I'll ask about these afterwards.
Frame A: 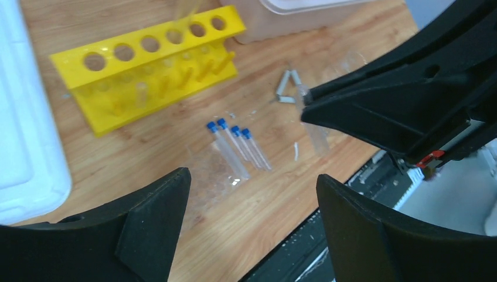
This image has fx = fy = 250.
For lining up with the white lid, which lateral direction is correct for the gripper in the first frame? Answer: Left.
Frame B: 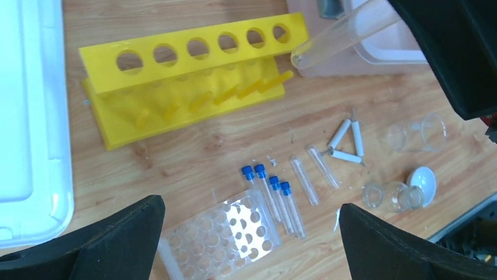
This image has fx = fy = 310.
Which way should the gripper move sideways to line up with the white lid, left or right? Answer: Left.
